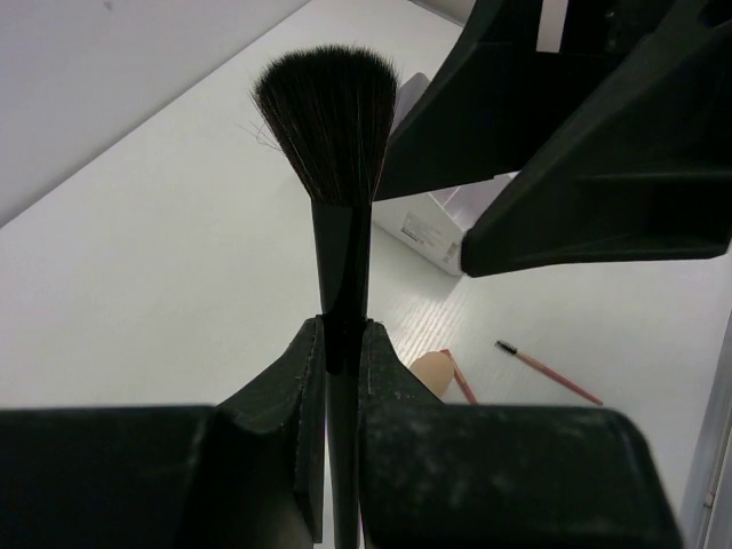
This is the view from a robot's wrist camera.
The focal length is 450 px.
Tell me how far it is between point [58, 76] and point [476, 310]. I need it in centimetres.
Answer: I get 47.4 cm.
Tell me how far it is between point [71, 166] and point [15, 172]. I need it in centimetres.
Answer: I get 5.7 cm.
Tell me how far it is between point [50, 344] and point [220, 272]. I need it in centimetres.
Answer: I get 16.3 cm.
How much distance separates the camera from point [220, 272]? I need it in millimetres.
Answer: About 459 mm from the camera.
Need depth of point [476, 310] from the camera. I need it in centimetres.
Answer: Point [476, 310] sits about 47.1 cm away.
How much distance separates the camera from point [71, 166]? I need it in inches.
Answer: Depth: 19.4 in.
